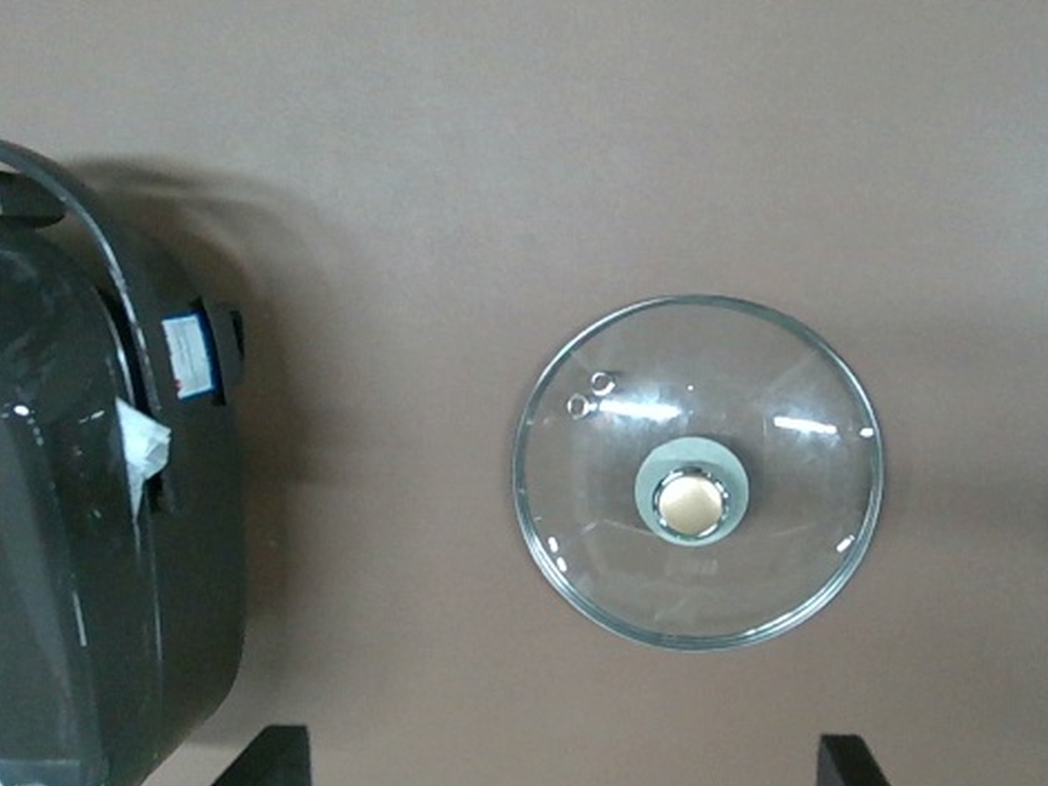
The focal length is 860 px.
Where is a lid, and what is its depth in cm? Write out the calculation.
Location: (698, 451)
Opposite edges: (516, 471), (882, 471)
Apparent size = 882 - 516 = 366 px
Physical size ≈ 24.0 cm
Distance = focal length · physical size / apparent size = 860 · 24.0 / 366 = 56.4 cm
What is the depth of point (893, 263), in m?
0.529
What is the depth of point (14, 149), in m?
0.421
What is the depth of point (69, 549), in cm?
41.0
